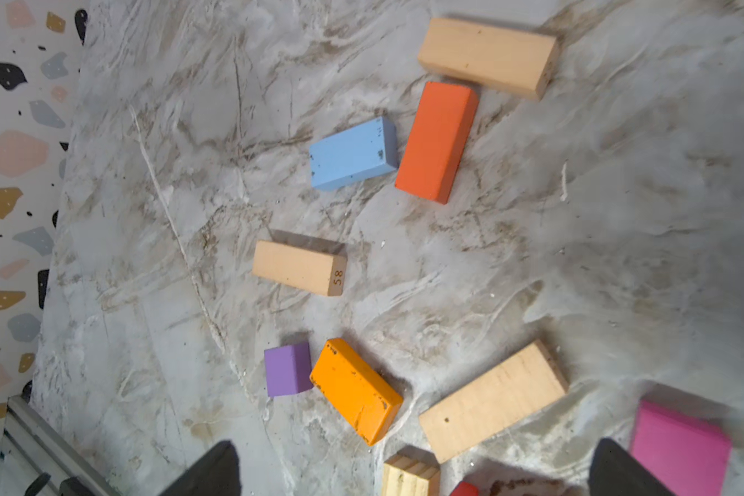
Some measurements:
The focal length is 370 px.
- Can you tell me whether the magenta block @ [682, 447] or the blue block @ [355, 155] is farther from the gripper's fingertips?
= blue block
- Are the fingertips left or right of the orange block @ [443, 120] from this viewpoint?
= left
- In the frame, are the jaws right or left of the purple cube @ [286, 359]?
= right
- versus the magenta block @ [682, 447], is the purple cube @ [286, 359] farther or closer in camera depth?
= farther
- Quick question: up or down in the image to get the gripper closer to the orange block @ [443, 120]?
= up
